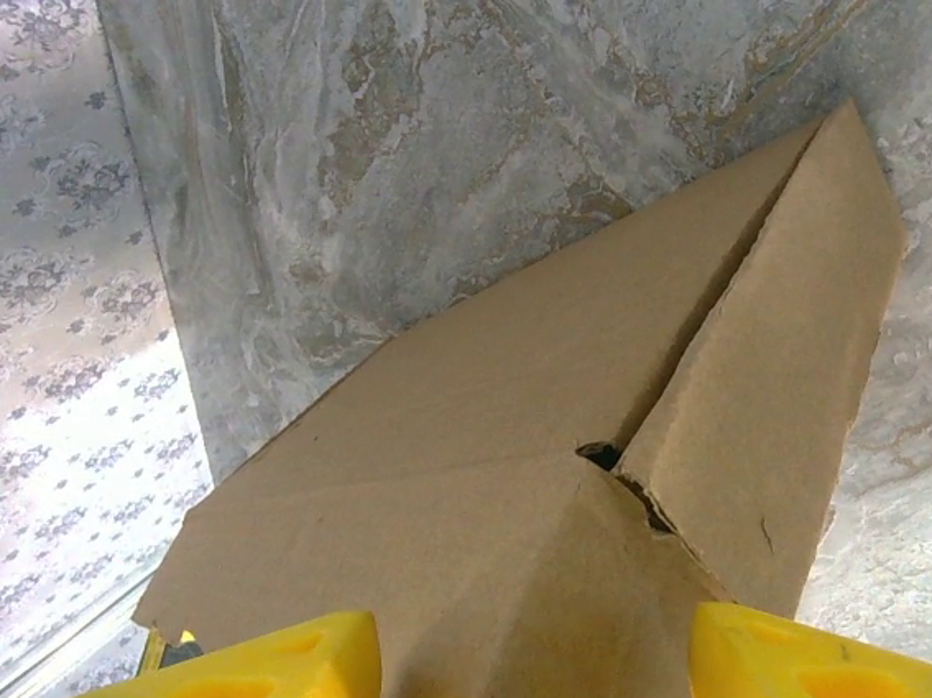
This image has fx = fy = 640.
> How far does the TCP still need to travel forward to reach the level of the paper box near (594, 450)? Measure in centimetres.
3.0 centimetres
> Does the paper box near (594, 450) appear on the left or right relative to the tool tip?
right
